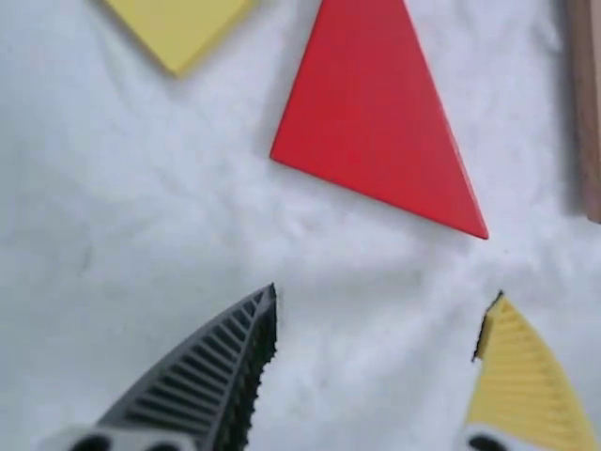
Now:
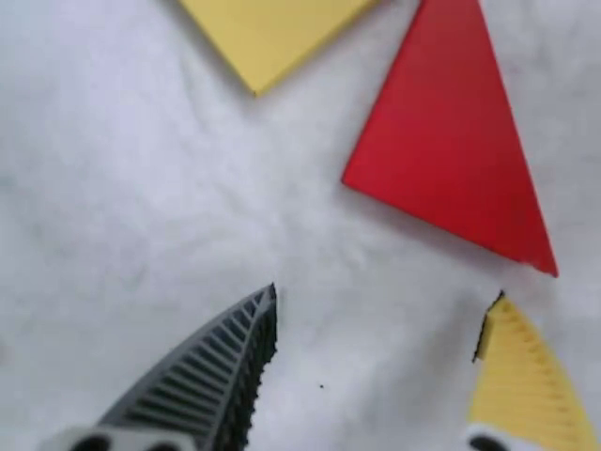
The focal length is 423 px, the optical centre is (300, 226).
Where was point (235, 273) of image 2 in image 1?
[178, 251]
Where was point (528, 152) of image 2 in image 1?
[454, 117]
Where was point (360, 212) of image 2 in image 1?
[294, 186]
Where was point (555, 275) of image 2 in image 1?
[484, 237]
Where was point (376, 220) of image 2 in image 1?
[310, 192]
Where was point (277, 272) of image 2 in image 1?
[219, 248]
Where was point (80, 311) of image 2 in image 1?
[34, 294]
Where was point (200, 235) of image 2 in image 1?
[140, 215]
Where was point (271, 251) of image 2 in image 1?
[211, 227]
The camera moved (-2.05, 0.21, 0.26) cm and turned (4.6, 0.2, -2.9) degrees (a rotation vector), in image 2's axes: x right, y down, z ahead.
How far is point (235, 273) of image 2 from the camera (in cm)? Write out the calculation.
Same point in image 1: (178, 251)
Lens distortion: small
Without the rotation = (178, 251) rotated by (-4.6, -0.2, 2.9) degrees = (174, 279)
Parallax in x = 174 - 235 = -61 px
Pixels from centre = 174 - 300 = -126 px
Depth = (focal length · move right - pixels from centre · move ahead) / parallax = (423 · (-2.05) - (-126) · 0.26) / (-61) = (-867.15 - (-32.76)) / (-61) = -834.39 / (-61) = 13.7 cm
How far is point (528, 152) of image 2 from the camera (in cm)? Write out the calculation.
Same point in image 1: (454, 117)
Lens distortion: small
Without the rotation = (454, 117) rotated by (-4.6, -0.2, 2.9) degrees = (454, 160)
Parallax in x = 454 - 528 = -74 px
Pixels from centre = 454 - 300 = 154 px
Depth = (focal length · move right - pixels from centre · move ahead) / parallax = (423 · (-2.05) - 154 · 0.26) / (-74) = (-867.15 - 40.04) / (-74) = -907.19 / (-74) = 12.3 cm
